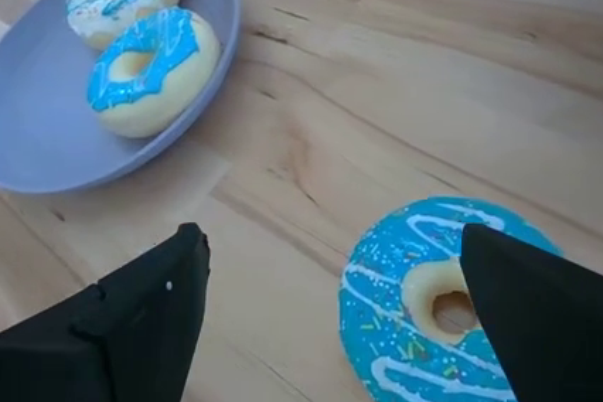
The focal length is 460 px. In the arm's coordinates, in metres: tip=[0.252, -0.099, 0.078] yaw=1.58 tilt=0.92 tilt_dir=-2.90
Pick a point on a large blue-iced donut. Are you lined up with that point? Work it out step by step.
Large blue-iced donut: at (414, 329)
Spot straight below the gripper: (375, 303)
Gap right in the image ≈ 0.012 m
Gap up in the image ≈ -0.009 m
Image right, in the arm's axes = (cos(yaw), sin(yaw)) = (cos(1.58), sin(1.58)) = (-0.009, 1.000)
Image up, in the arm's axes = (-sin(yaw), cos(yaw)) = (-1.000, -0.009)
Move = gap right * image right + gap up * image up = 0.012 * (-0.009, 1.000) + (-0.009) * (-1.000, -0.009) = (0.009, 0.012) m
Goal = tip + move = (0.252, -0.099) + (0.009, 0.012) = (0.261, -0.087) m
Distance to move = sqrt(0.009^2 + 0.012^2) = 0.015 m
Lined up (within 0.02 m)? 0.015 < 0.02, so yes
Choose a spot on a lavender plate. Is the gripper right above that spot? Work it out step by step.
Lavender plate: at (24, 130)
Spot straight below the gripper: (375, 303)
Gap right in the image ≈ -0.220 m
Gap up in the image ≈ 0.130 m
Image right, in the arm's axes = (cos(yaw), sin(yaw)) = (cos(1.58), sin(1.58)) = (-0.009, 1.000)
Image up, in the arm's axes = (-sin(yaw), cos(yaw)) = (-1.000, -0.009)
Move = gap right * image right + gap up * image up = -0.220 * (-0.009, 1.000) + 0.130 * (-1.000, -0.009) = (-0.128, -0.221) m
Goal = tip + move = (0.252, -0.099) + (-0.128, -0.221) = (0.124, -0.320) m
Distance to move = sqrt((-0.128)^2 + (-0.221)^2) = 0.255 m
Lined up (within 0.02 m)? 0.255 >= 0.02, so no
